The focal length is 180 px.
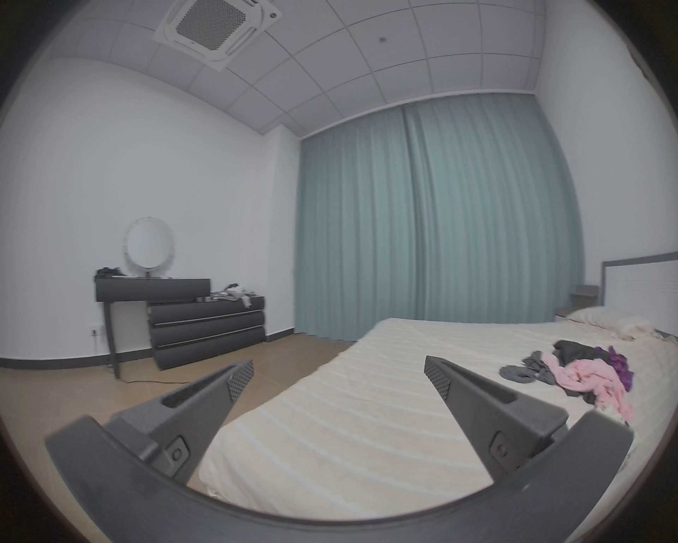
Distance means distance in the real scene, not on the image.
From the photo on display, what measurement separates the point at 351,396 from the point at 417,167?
2053 mm

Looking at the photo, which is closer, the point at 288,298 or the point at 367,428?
the point at 367,428

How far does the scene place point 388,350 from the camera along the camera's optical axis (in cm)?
84.4

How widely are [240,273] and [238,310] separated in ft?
1.926

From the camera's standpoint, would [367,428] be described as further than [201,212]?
No

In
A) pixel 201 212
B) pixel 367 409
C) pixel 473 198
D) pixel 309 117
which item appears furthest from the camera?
pixel 309 117

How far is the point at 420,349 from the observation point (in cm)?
82.3

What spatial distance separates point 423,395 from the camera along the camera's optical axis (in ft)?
1.524

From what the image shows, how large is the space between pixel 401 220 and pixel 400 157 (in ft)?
2.445

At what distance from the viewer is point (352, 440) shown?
0.315 meters

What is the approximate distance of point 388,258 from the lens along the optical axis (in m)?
1.853

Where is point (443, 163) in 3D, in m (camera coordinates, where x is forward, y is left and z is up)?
(1.551, -1.083, 1.113)

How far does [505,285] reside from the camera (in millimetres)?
1292

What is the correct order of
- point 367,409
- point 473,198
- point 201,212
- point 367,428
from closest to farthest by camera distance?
point 367,428 → point 367,409 → point 473,198 → point 201,212

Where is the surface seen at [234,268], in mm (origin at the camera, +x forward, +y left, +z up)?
(2032, 1246, 43)

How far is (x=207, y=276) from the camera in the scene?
1.730 meters

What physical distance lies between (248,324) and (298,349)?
60.0cm

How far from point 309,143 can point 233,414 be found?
317.5 centimetres

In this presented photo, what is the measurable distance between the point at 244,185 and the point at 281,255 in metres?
1.072

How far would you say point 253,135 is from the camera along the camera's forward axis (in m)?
2.133

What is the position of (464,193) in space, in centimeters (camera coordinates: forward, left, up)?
(146.8, -122.3, 76.0)

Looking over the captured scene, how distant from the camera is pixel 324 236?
7.277 ft

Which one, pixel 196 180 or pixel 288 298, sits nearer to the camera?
pixel 196 180
